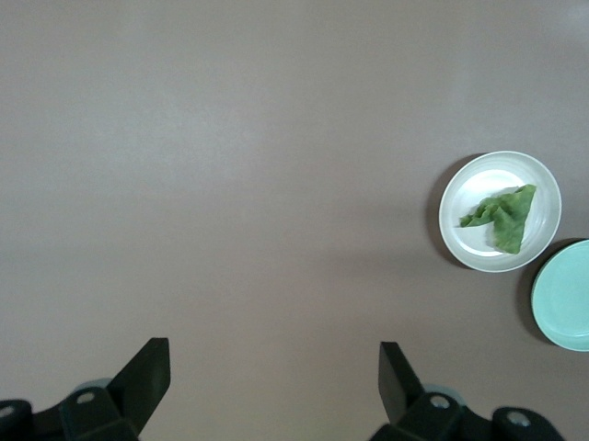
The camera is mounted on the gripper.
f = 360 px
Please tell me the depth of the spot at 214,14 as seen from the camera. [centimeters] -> ~54.8 centimeters
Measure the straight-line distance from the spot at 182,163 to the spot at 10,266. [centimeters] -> ~35.0 centimeters
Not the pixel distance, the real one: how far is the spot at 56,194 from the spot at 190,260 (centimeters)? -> ~24.6 centimeters
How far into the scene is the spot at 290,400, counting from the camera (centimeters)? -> ~64.2 centimeters
